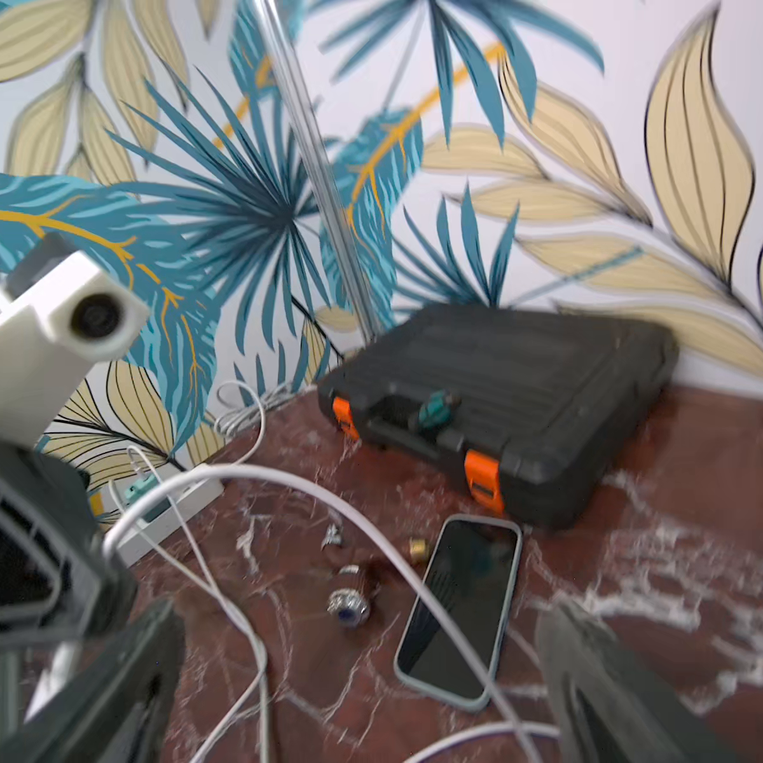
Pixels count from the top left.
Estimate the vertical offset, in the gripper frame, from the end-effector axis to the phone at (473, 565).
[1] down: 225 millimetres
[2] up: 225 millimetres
1
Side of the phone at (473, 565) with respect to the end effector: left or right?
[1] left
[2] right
2
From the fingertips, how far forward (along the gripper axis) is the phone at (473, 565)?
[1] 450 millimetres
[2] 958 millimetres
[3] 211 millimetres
3
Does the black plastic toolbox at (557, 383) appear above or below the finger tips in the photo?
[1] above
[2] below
1
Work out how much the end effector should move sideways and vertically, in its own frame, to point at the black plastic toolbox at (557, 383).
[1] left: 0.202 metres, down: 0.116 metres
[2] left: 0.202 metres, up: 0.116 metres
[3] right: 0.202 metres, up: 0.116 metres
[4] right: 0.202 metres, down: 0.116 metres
4
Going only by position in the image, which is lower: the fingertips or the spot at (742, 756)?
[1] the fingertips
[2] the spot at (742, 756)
2
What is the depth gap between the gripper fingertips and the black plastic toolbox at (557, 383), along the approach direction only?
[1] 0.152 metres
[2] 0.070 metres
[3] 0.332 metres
3
